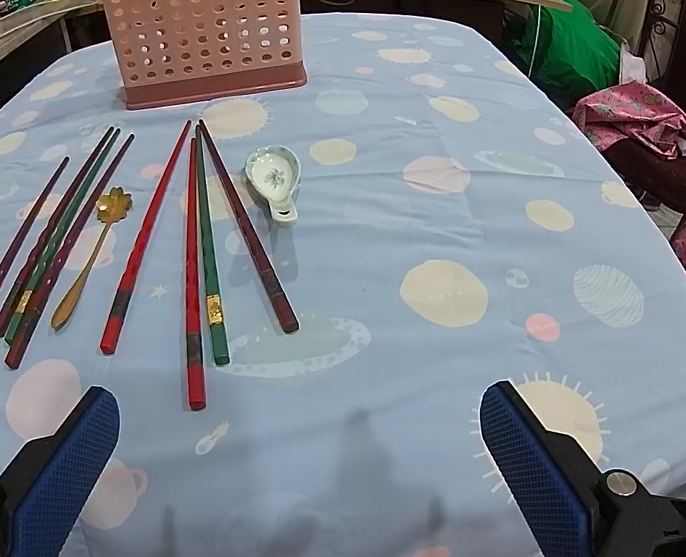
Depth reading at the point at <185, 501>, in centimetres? 15.9
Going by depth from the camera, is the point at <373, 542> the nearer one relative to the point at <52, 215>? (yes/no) Yes
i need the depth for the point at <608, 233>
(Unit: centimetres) 27.3
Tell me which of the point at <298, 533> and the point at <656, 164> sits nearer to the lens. point at <298, 533>
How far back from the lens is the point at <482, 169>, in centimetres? 31.5
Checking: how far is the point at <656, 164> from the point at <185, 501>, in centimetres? 118.4
